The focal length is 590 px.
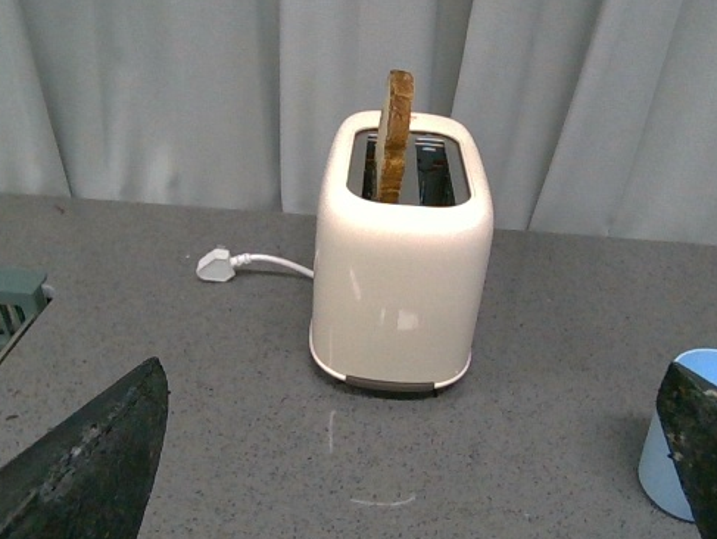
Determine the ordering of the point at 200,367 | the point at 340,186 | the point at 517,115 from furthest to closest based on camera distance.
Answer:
the point at 517,115, the point at 200,367, the point at 340,186

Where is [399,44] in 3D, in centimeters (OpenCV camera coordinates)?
(4.3, -23.6, 61.8)

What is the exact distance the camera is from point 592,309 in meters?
0.602

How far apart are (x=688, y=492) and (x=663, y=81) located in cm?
63.8

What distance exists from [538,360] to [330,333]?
0.202 meters

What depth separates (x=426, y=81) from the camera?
640 mm

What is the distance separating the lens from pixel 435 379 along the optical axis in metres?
0.470

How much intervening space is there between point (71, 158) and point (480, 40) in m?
0.509

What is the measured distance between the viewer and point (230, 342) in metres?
0.527

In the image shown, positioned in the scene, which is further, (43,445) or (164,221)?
(164,221)

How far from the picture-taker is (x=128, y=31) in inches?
25.06

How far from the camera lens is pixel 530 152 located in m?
0.673

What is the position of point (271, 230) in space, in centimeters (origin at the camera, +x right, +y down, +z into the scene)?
(-10.3, -4.6, 70.0)

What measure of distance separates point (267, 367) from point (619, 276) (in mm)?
410

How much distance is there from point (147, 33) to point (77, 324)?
1.064ft

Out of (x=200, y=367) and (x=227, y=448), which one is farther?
(x=200, y=367)

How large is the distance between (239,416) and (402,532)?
0.503ft

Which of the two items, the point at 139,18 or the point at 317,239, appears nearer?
the point at 317,239

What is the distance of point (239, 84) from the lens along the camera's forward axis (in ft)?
2.168

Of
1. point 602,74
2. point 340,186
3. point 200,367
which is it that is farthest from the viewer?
point 602,74

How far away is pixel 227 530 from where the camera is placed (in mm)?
374

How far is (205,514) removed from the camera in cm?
38.3

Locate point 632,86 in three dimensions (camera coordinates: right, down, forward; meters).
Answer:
(0.284, -0.190, 0.608)
